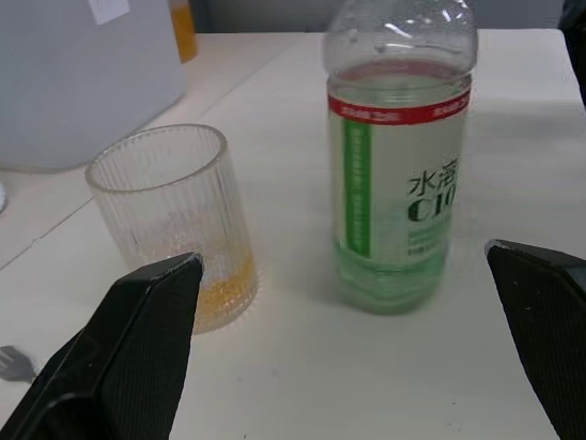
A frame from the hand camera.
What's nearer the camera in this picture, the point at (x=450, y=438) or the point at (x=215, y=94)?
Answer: the point at (x=450, y=438)
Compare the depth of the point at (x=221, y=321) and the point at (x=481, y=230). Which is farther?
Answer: the point at (x=481, y=230)
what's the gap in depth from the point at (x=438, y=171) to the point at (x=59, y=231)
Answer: 15.6 cm
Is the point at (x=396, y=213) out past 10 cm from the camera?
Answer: yes
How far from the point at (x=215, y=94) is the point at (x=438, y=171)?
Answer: 41.6 cm
